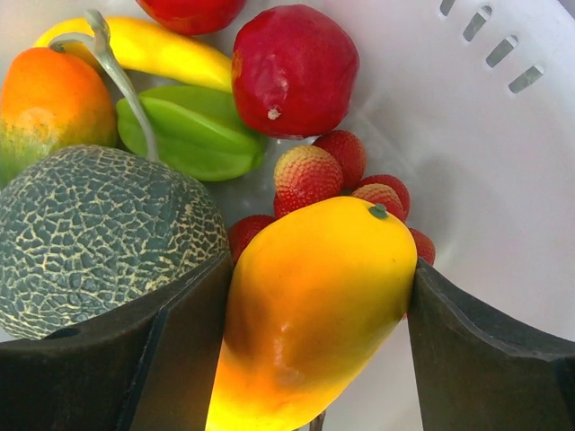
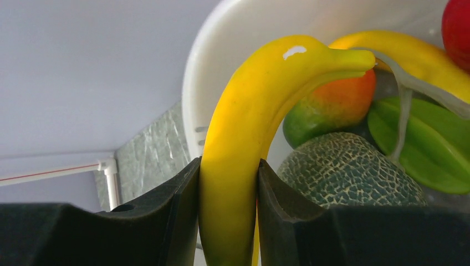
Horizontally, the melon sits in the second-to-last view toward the left.
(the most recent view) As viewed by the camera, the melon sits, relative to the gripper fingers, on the right.
